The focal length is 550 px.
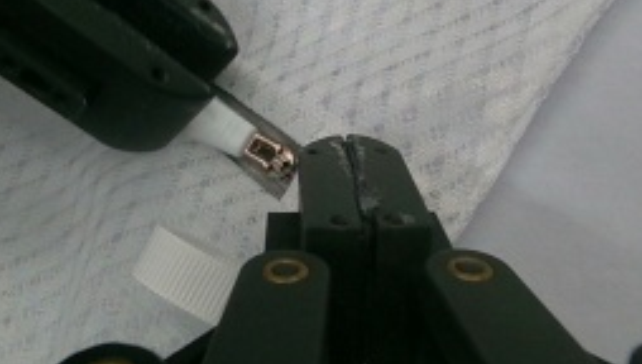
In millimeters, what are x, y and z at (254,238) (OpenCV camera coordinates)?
(-14, 12, 112)

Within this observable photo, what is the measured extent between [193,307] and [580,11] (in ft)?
0.330

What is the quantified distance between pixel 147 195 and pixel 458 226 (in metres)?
0.069

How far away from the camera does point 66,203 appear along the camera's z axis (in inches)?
5.12

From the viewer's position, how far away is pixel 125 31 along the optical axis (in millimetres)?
102

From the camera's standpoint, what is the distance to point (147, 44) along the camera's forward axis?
0.342 feet

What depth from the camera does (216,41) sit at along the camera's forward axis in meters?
0.117

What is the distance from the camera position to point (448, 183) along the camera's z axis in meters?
0.112

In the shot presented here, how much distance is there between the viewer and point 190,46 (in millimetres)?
118

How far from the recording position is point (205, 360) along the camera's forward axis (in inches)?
2.16

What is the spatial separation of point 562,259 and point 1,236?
12.5 centimetres

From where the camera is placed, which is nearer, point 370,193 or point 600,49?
point 370,193

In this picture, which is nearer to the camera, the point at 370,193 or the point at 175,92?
the point at 370,193

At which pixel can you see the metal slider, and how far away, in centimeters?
(269, 157), 12.0 centimeters

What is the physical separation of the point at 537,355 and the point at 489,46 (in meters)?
0.082

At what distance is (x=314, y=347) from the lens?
0.057 m

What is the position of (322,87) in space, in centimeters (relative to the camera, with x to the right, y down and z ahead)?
(0.0, -2.2, 12.6)

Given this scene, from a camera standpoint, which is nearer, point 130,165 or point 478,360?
point 478,360
